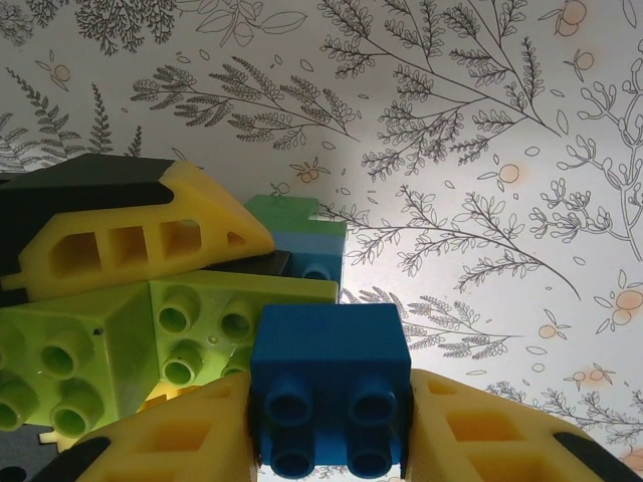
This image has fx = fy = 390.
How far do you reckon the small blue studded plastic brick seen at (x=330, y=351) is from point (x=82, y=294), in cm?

Roughly 5.9 centimeters

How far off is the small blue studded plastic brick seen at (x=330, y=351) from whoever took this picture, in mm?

Roughly 79 millimeters

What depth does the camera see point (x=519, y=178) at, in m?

Roughly 0.185 meters

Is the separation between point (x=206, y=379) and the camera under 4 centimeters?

No

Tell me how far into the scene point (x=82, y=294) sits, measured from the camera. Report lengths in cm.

Roughly 9.0 centimeters

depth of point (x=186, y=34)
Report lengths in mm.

Roughly 178 millimeters

